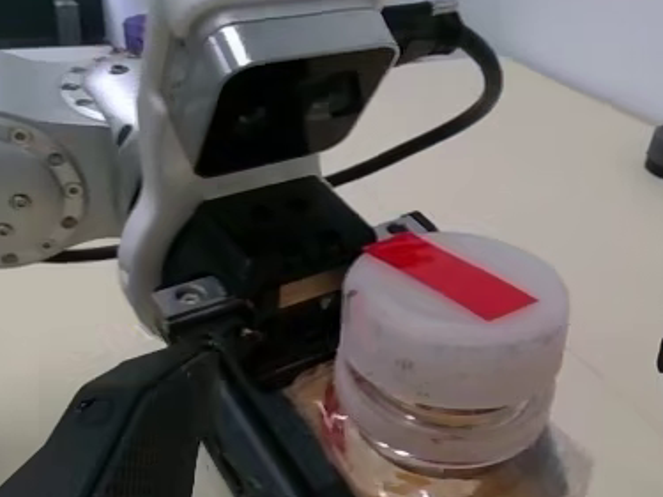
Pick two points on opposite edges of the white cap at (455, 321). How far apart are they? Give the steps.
Physical span ≈ 3.8 cm
Edge pixels: (345, 314), (566, 328)
Span in the image = √((566 - 345)² + (328 - 314)²) = 221 px
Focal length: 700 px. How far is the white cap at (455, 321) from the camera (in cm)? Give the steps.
Depth = focal length · physical span / span in the image = 700 · 3.8 / 221 = 12.0 cm
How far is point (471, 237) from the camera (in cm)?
14.3
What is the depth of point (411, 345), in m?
0.113
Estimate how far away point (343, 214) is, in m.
0.179
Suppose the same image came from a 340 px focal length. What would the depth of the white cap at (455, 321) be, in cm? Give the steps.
Depth = focal length · physical span / span in the image = 340 · 3.8 / 221 = 5.8 cm
